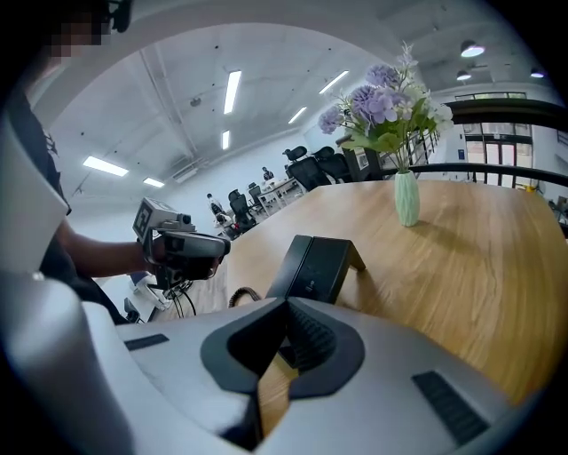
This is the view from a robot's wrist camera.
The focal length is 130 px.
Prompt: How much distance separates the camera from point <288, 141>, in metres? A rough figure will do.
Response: 4.99 metres

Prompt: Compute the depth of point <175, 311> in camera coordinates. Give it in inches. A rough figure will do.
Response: 71 inches

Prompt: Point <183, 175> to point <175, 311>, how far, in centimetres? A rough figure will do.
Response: 412 centimetres

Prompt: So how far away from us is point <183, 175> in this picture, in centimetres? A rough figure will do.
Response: 373 centimetres

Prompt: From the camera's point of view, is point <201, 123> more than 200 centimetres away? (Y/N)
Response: Y

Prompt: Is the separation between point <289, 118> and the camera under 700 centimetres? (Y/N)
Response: Y

